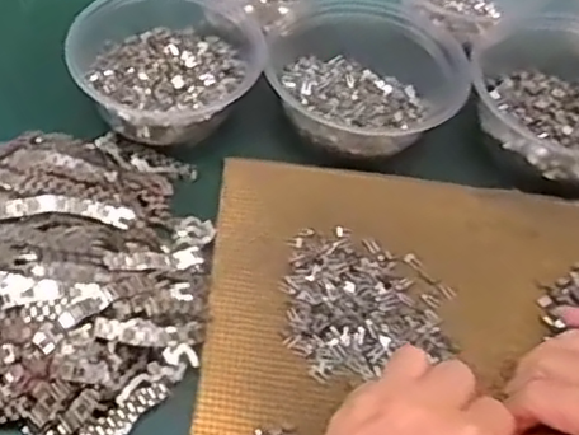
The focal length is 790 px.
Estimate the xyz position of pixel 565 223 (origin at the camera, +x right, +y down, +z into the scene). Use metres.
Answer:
(0.170, 0.001, 0.555)

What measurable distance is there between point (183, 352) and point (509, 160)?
0.26 m

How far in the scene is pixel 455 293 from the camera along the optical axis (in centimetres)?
51.1

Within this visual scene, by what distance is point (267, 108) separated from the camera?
57.9cm

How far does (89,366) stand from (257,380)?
9.4cm

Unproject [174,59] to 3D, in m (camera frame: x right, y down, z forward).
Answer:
(-0.089, -0.120, 0.588)

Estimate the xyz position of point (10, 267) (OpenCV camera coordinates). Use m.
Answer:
(-0.157, 0.029, 0.429)

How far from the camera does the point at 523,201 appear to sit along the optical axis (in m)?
0.56

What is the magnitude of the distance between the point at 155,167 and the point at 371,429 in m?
0.24

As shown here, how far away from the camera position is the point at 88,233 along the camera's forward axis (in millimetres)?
457

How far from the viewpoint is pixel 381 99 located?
0.58 metres

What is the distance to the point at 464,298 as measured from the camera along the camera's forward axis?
0.51m

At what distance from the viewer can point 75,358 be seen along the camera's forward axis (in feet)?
1.41

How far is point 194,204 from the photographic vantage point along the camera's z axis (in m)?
0.54

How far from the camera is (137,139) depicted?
54.6 cm

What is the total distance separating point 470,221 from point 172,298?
0.20m

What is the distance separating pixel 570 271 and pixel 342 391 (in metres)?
0.17

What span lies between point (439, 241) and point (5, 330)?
0.890 feet
